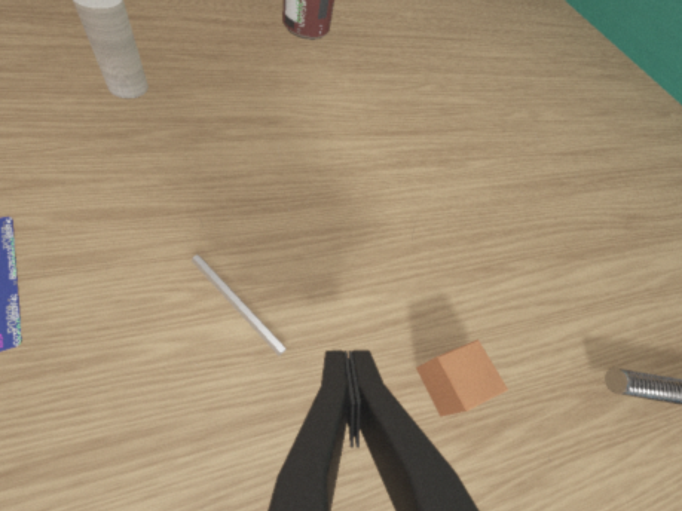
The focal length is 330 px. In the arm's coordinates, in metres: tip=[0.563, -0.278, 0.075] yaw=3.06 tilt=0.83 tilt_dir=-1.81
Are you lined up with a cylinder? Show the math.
Cylinder: pixel (113, 46)
Going straight down, the gripper lands at: (328, 386)
Offset right in the image: about -0.158 m
Offset up in the image: about 0.220 m
Image right, in the arm's axes = (cos(yaw), sin(yaw)) = (cos(3.06), sin(3.06)) = (-0.997, 0.082)
Image up, in the arm's axes = (-sin(yaw), cos(yaw)) = (-0.082, -0.997)
Move = offset right * image right + offset up * image up = -0.158 * (-0.997, 0.082) + 0.220 * (-0.082, -0.997) = (0.139, -0.232) m
New position = tip + move = (0.563, -0.278) + (0.139, -0.232) = (0.702, -0.510) m
Distance to move = sqrt(0.139^2 + (-0.232)^2) = 0.270 m
Lined up (within 0.02 m)? 0.270 >= 0.02, so no
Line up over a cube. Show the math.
Cube: pixel (461, 379)
Going straight down, the gripper lands at: (328, 386)
Offset right in the image: about 0.064 m
Offset up in the image: about 0.000 m
Image right, in the arm's axes = (cos(yaw), sin(yaw)) = (cos(3.06), sin(3.06)) = (-0.997, 0.082)
Image up, in the arm's axes = (-sin(yaw), cos(yaw)) = (-0.082, -0.997)
Move = offset right * image right + offset up * image up = 0.064 * (-0.997, 0.082) + 0.000 * (-0.082, -0.997) = (-0.064, 0.005) m
New position = tip + move = (0.563, -0.278) + (-0.064, 0.005) = (0.499, -0.273) m
Distance to move = sqrt((-0.064)^2 + 0.005^2) = 0.064 m
Lined up before the move (within 0.02 m)? 0.064 >= 0.02, so no
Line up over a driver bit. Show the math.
Driver bit: pixel (239, 305)
Going straight down, the gripper lands at: (328, 386)
Offset right in the image: about -0.054 m
Offset up in the image: about 0.044 m
Image right, in the arm's axes = (cos(yaw), sin(yaw)) = (cos(3.06), sin(3.06)) = (-0.997, 0.082)
Image up, in the arm's axes = (-sin(yaw), cos(yaw)) = (-0.082, -0.997)
Move = offset right * image right + offset up * image up = -0.054 * (-0.997, 0.082) + 0.044 * (-0.082, -0.997) = (0.050, -0.048) m
New position = tip + move = (0.563, -0.278) + (0.050, -0.048) = (0.613, -0.326) m
Distance to move = sqrt(0.050^2 + (-0.048)^2) = 0.069 m
Lined up before the move (within 0.02 m)? 0.069 >= 0.02, so no
